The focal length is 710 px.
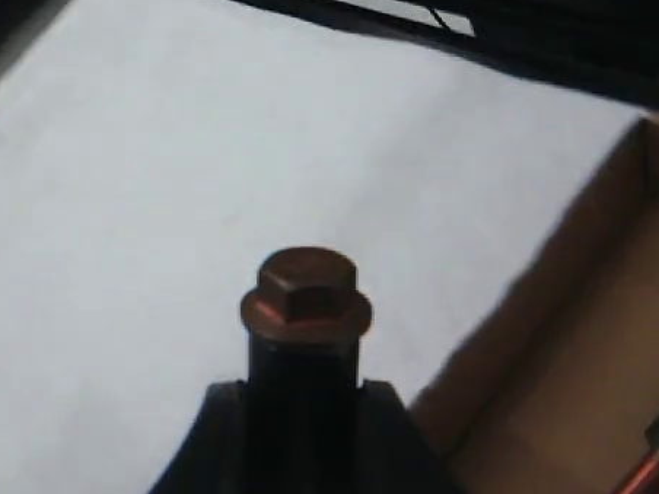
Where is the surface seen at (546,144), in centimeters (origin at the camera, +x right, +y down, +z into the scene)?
(9.1, -4.3, 30.6)

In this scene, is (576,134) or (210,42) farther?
(210,42)

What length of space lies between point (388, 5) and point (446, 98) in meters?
0.081

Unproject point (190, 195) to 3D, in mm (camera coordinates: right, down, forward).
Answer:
(-74, -27, 377)

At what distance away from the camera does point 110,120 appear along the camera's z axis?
43.8 centimetres

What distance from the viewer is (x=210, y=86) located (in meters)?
0.415

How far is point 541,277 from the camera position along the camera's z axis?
267 mm

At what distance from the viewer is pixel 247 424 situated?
0.104 metres

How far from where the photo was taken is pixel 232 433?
0.324ft

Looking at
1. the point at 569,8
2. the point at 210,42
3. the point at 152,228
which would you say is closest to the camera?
the point at 569,8

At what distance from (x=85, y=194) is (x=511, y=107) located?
24.3 cm

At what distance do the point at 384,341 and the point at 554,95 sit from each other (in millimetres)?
131

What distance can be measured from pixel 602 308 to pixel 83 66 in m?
0.371

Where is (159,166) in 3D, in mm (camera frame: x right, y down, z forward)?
(-96, -45, 399)

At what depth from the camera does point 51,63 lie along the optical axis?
1.628ft

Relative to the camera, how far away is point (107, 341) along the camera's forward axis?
1.153 ft

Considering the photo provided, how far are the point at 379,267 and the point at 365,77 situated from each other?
113mm

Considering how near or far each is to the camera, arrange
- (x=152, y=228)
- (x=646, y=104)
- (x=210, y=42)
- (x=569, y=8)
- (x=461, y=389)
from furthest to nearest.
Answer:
(x=210, y=42) > (x=152, y=228) > (x=569, y=8) > (x=646, y=104) > (x=461, y=389)

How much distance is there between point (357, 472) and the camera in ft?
0.304

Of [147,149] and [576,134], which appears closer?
[576,134]

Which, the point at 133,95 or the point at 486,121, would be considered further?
the point at 133,95

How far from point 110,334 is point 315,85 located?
0.167 metres

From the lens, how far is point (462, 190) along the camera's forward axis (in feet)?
1.022
